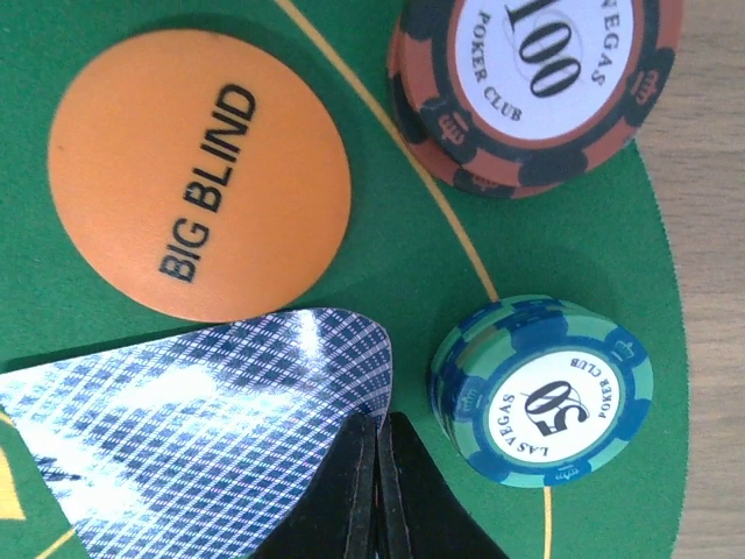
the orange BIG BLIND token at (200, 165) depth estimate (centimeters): 7
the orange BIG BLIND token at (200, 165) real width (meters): 0.05
